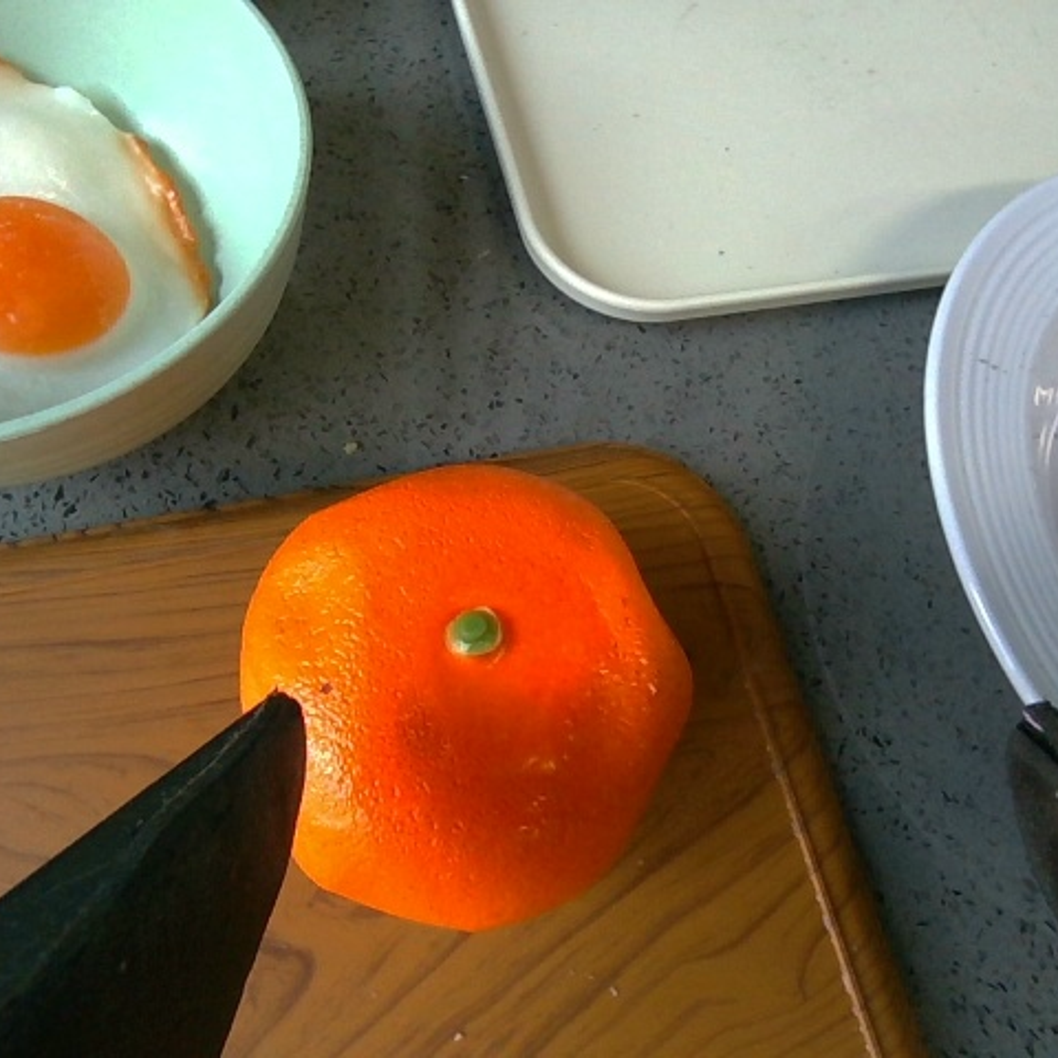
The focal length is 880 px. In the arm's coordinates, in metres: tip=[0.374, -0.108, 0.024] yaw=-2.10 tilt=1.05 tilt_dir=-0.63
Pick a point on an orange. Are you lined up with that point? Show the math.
Orange: pixel (466, 633)
Where the gripper would land if it went straight down: (606, 775)
Gap right in the image ≈ -0.021 m
Gap up in the image ≈ 0.016 m
Image right, in the arm's axes = (cos(yaw), sin(yaw)) = (cos(-2.10), sin(-2.10)) = (-0.505, -0.863)
Image up, in the arm's axes = (-sin(yaw), cos(yaw)) = (0.863, -0.505)
Move = gap right * image right + gap up * image up = -0.021 * (-0.505, -0.863) + 0.016 * (0.863, -0.505) = (0.024, 0.010) m
Target = tip + move = (0.374, -0.108) + (0.024, 0.010) = (0.398, -0.098) m
Length of the move = sqrt(0.024^2 + 0.010^2) = 0.026 m
Lined up (within 0.02 m)? 0.026 >= 0.02, so no
